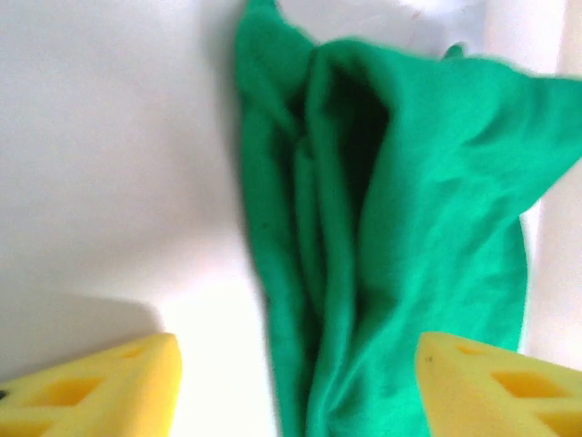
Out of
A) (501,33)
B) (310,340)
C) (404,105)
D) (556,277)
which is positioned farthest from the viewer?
(556,277)

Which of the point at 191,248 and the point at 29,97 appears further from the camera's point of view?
the point at 191,248

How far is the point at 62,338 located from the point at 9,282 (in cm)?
1.6

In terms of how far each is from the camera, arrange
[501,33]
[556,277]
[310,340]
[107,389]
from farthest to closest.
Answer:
[556,277] → [501,33] → [310,340] → [107,389]

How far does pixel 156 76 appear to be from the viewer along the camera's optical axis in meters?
0.086

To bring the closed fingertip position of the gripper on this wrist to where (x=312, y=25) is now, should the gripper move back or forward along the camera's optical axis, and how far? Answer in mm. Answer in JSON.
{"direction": "forward", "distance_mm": 32}

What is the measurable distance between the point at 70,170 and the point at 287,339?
8.1 centimetres

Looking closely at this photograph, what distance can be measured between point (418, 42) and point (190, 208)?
158 mm

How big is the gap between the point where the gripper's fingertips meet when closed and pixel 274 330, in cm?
2.7

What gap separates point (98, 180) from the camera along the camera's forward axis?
0.259 feet

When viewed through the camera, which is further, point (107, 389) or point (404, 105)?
point (404, 105)

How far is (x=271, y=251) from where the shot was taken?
0.111 m

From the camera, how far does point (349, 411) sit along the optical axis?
0.127 m

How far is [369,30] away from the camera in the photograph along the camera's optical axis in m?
0.151

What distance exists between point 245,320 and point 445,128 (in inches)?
3.33

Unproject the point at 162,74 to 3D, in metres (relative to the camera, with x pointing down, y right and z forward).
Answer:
(-0.035, -0.032, 0.087)

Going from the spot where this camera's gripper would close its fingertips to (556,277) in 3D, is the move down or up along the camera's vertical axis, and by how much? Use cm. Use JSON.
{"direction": "down", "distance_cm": 5.3}

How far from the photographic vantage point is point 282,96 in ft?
0.338

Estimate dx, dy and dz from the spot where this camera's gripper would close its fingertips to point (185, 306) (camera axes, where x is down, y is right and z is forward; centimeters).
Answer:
(-1.0, -3.1, 0.5)

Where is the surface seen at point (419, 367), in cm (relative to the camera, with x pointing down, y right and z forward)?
(3.9, 3.3, 9.3)

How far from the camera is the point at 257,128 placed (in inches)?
4.10

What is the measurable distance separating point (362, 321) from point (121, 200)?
74 mm

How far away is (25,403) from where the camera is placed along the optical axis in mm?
61

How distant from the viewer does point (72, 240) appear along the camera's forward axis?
76 millimetres

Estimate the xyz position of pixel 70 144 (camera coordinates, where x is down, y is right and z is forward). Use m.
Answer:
(-0.015, -0.046, 0.074)

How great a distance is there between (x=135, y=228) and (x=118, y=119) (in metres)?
0.026

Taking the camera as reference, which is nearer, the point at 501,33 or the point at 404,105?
the point at 404,105
